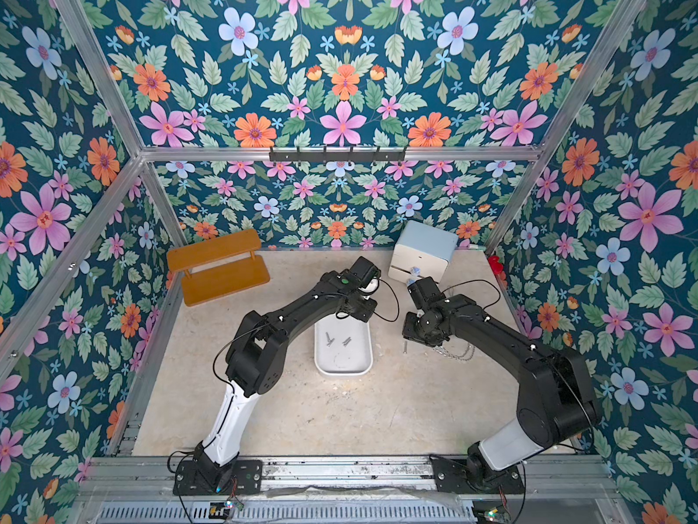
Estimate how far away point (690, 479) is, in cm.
59.5
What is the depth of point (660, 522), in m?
0.647
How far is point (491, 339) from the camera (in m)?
0.549
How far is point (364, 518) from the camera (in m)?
0.704
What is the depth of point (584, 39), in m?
0.746
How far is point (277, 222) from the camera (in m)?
1.174
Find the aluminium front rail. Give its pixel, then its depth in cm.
(327, 491), 73.2 cm
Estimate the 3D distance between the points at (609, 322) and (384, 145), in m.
0.730
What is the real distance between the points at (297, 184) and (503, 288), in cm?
82.5
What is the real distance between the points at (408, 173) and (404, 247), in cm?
23.8
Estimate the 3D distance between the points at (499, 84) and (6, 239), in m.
1.141
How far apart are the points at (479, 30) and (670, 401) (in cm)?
87.8
